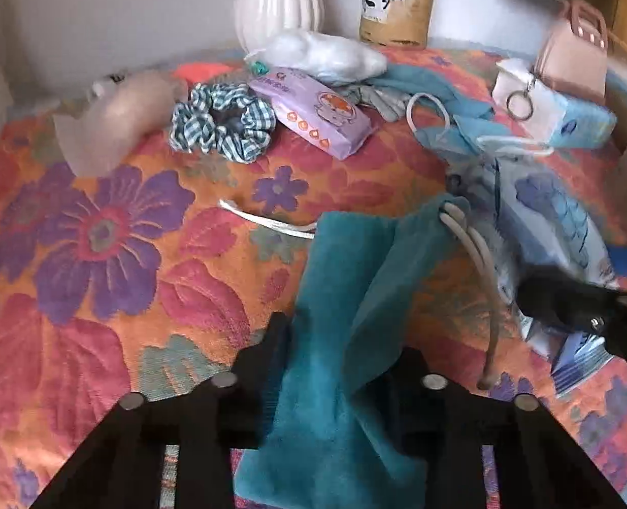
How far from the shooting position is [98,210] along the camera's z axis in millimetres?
163

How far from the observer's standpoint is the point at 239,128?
179 millimetres

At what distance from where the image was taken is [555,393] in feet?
0.344

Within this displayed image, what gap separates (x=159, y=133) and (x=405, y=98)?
19.9 centimetres

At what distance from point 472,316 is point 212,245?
131 millimetres

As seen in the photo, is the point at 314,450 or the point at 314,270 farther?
the point at 314,270

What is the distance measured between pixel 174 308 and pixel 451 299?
0.128 m

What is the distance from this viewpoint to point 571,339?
9.4cm

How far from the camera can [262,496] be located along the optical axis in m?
0.087

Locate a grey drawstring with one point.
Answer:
[484,269]

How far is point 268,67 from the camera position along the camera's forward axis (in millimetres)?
193

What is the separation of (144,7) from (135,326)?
37.1cm

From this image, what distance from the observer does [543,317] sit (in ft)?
0.313

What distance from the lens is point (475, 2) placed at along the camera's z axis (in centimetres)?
35.3

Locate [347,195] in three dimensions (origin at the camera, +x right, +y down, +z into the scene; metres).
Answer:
(0.019, -0.033, 0.174)

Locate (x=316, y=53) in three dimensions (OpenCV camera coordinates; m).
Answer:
(0.001, -0.134, 0.178)

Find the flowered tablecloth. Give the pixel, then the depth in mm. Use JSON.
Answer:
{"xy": [93, 290], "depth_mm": 133}

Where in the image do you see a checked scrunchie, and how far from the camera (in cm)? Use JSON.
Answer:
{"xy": [223, 122], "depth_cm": 17.5}

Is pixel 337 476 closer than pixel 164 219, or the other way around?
pixel 337 476

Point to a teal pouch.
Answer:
(356, 309)

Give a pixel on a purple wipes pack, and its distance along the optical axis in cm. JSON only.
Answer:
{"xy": [310, 111], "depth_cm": 17.6}

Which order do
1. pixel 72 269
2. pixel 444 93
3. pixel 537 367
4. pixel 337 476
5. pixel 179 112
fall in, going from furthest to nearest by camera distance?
1. pixel 444 93
2. pixel 179 112
3. pixel 72 269
4. pixel 537 367
5. pixel 337 476
